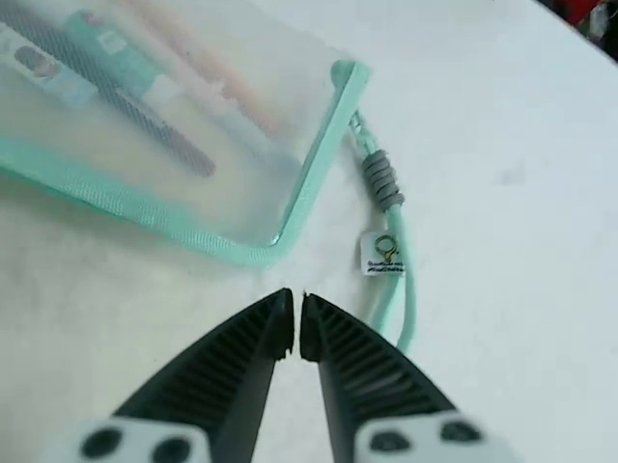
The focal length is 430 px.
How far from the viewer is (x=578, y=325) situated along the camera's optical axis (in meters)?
0.297

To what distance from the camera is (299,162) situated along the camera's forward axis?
9.93 inches

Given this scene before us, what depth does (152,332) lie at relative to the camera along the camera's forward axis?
0.203 metres

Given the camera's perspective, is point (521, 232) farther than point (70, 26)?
Yes

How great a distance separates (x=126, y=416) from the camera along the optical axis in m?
0.080

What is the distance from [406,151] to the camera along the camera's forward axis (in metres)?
0.282

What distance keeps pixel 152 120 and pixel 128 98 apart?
1.5 cm

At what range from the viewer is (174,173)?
0.225 m

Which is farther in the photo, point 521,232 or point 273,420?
point 521,232

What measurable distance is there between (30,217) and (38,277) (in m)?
0.028

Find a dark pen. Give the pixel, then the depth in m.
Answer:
[145, 125], 0.225 m

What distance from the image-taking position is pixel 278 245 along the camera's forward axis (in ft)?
0.699

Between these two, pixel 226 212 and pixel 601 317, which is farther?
pixel 601 317

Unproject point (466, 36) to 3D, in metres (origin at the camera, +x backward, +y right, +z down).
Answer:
(-0.331, 0.112, -0.148)

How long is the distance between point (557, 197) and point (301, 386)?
23.4 cm

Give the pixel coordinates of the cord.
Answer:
(402, 294)

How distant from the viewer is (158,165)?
0.223 m

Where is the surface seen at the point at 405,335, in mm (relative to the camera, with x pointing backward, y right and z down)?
(-223, 44, 53)

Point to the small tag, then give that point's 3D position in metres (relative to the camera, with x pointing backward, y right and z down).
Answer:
(384, 256), at (-0.249, 0.037, 0.014)

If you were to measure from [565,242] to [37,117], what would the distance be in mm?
332
